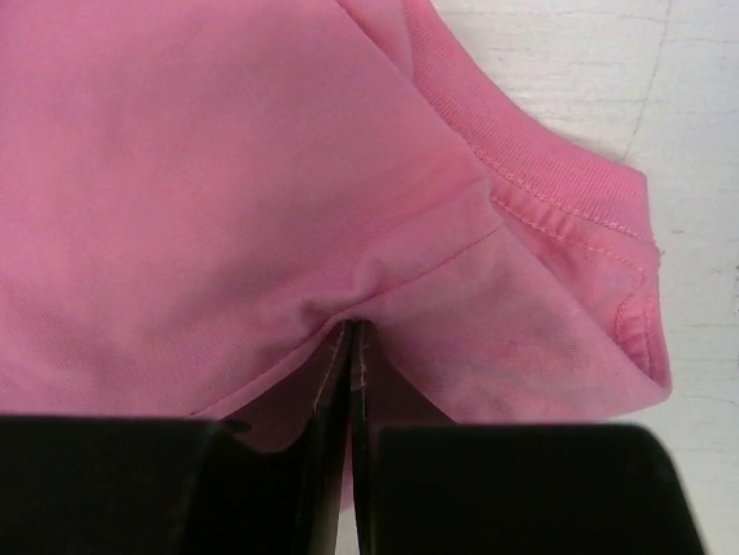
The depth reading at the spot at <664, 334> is 14.8cm.
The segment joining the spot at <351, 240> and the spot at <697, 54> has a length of 10.3cm.
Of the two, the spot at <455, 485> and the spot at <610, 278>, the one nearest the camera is the spot at <455, 485>.
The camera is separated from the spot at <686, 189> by 14.0cm.
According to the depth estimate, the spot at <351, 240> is 14.2cm from the camera.
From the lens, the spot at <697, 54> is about 13.0cm away.
